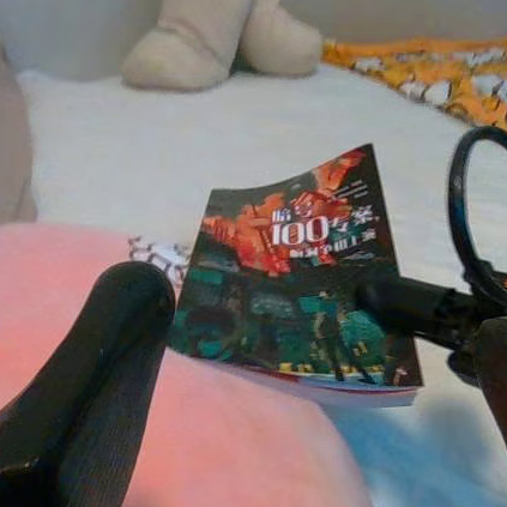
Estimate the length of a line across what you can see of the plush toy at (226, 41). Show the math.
Physical size ≈ 41.6 cm
Endpoints: (138, 41), (321, 41)
Size in pixels = 321 - 138 = 183 px
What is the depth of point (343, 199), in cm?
36.0
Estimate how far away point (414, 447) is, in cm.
34.3
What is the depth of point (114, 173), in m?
0.69
